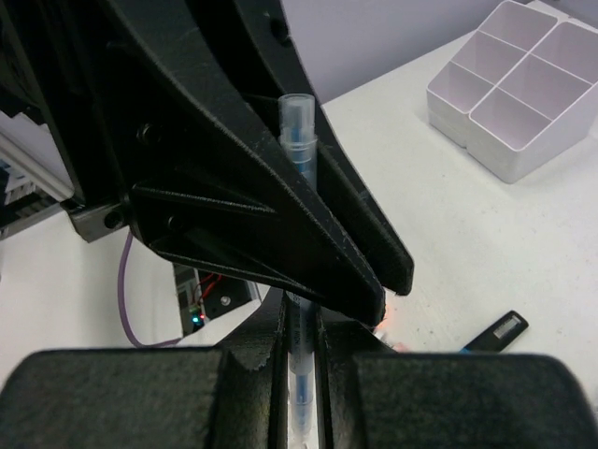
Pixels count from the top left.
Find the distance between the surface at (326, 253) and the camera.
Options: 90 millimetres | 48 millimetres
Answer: 90 millimetres
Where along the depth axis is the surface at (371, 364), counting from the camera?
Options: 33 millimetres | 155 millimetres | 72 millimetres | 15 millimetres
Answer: 33 millimetres
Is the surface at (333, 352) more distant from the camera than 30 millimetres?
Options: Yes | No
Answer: Yes
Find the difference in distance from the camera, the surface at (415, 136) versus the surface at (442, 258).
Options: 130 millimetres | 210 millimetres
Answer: 130 millimetres
